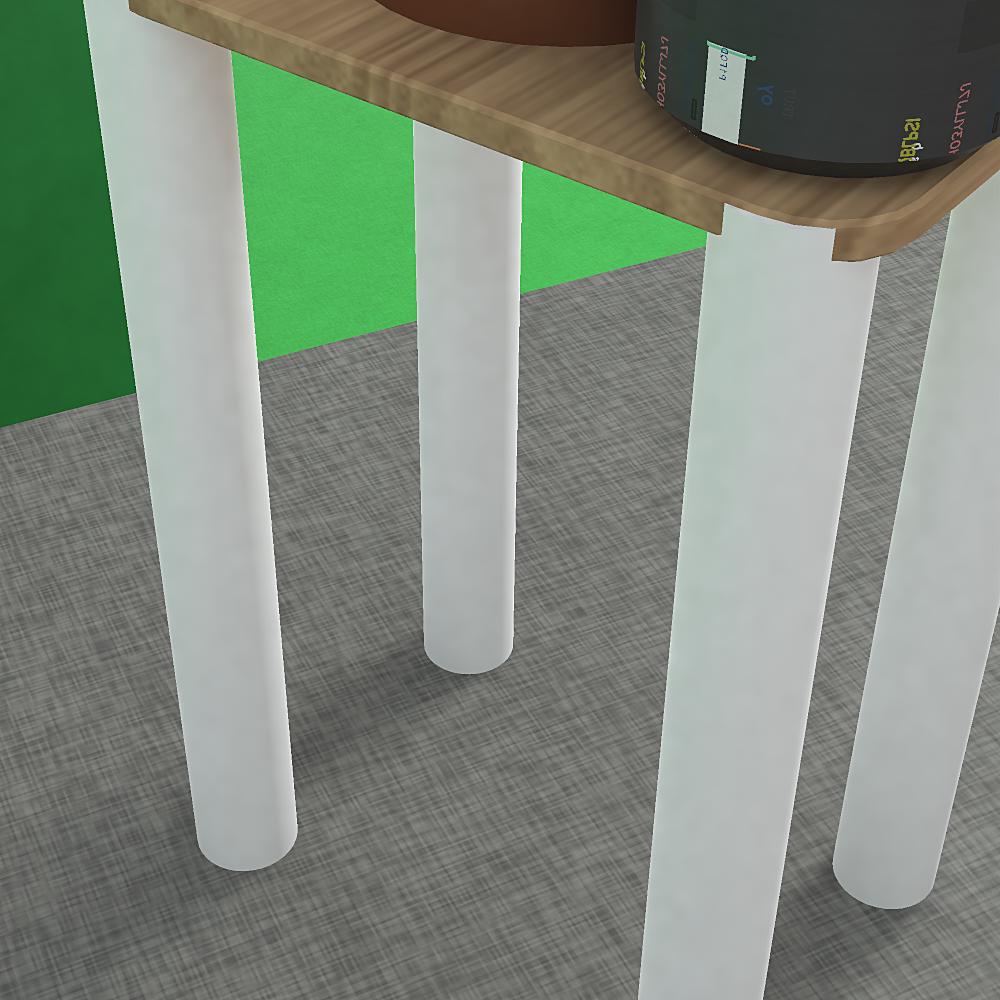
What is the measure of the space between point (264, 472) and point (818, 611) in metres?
0.161

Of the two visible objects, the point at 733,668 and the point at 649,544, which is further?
the point at 649,544

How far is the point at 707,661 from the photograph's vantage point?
1.176 ft

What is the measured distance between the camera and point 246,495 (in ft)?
1.493

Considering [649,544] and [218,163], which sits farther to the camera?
[649,544]

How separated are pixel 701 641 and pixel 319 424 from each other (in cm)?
36.7

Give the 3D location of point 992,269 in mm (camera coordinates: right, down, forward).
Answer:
(105, -49, 398)

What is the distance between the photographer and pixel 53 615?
0.619 meters

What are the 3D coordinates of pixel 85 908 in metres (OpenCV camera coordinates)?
(-0.116, 0.115, 0.524)

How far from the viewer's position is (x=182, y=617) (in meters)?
0.477

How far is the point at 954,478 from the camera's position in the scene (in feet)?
1.419

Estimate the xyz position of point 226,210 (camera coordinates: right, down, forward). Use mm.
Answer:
(-60, -63, 408)

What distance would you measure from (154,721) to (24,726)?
0.131ft

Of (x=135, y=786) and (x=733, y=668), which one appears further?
(x=135, y=786)

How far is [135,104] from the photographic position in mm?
386

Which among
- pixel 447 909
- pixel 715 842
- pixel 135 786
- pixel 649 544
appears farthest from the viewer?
pixel 649 544

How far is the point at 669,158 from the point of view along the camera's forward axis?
312 millimetres

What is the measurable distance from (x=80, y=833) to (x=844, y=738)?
233 millimetres

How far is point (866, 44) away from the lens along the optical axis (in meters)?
0.286

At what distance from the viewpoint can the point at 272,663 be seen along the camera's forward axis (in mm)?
494

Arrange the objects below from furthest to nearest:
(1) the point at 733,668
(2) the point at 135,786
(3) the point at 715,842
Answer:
(2) the point at 135,786
(3) the point at 715,842
(1) the point at 733,668

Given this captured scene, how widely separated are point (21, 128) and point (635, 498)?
1.026m

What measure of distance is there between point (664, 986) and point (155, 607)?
0.261 m
